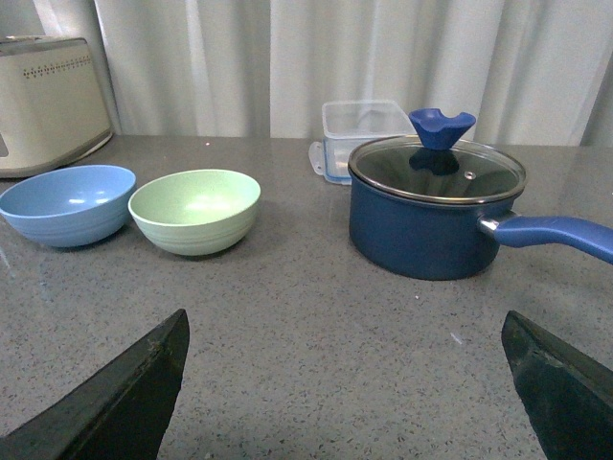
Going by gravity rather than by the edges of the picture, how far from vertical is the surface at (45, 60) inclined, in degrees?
1
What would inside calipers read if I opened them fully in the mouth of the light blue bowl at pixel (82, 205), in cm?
12.8
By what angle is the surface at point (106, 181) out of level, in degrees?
65
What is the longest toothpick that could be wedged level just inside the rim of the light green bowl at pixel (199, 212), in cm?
12.5
